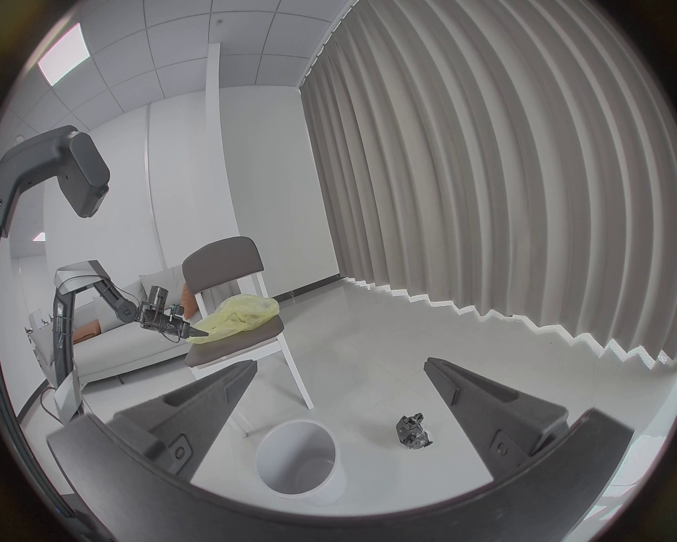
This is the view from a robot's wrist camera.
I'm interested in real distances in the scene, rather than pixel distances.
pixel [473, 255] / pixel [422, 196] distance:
51.0 cm
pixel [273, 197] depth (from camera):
204.4 cm
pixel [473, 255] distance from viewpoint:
95.6 cm
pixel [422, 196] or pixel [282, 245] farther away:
pixel [282, 245]
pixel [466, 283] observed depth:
104.3 cm
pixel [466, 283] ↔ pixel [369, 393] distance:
90.3 cm
